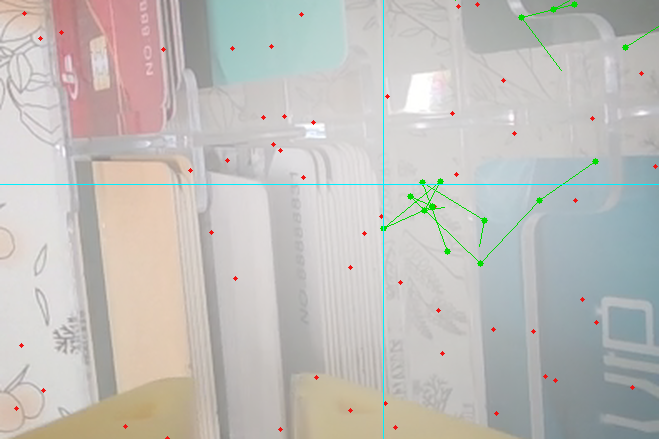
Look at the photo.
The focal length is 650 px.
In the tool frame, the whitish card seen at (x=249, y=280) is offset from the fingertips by 1 millimeter right, 10 millimeters up and 18 millimeters forward.
